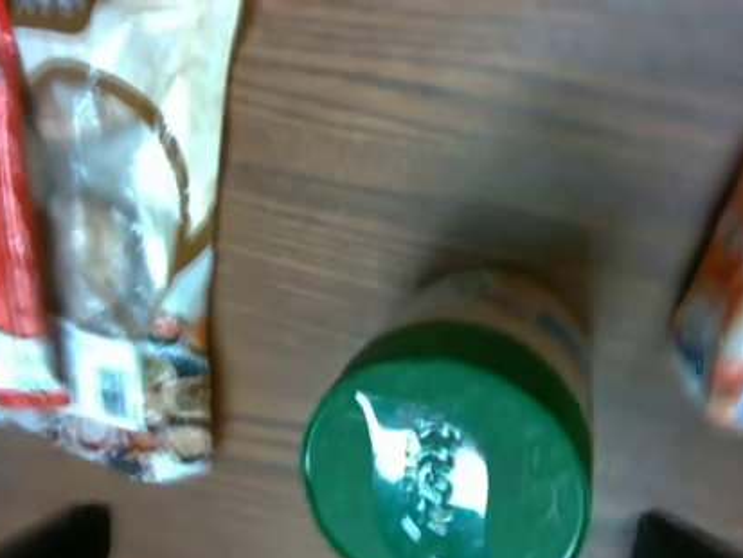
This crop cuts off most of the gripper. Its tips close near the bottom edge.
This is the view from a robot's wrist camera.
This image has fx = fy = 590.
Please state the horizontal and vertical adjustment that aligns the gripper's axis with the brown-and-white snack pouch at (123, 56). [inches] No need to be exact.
3 inches left, 3 inches up.
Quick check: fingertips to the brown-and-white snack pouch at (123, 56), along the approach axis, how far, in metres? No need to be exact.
0.13 metres.
